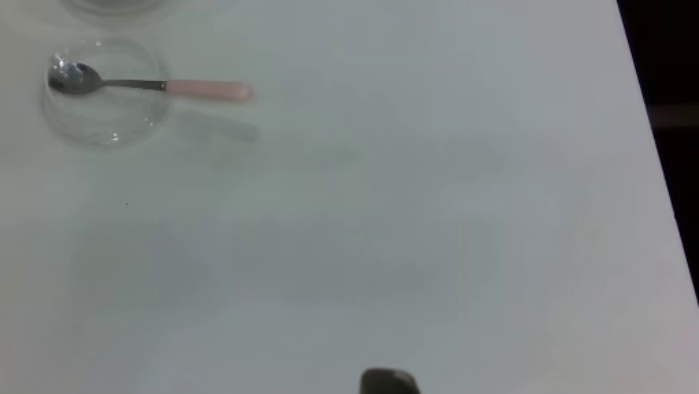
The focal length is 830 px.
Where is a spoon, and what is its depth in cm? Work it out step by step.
Location: (73, 78)
Opposite edges: (48, 76), (248, 86)
Apparent span = sqrt((248 - 48)^2 + (86 - 76)^2) = 200 px
Physical span: about 13.4 cm
Depth = focal length * physical span / apparent span = 830 * 13.4 / 200 = 55.6 cm
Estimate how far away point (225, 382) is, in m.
0.463
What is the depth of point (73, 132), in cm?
54.1
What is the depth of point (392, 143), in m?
0.536
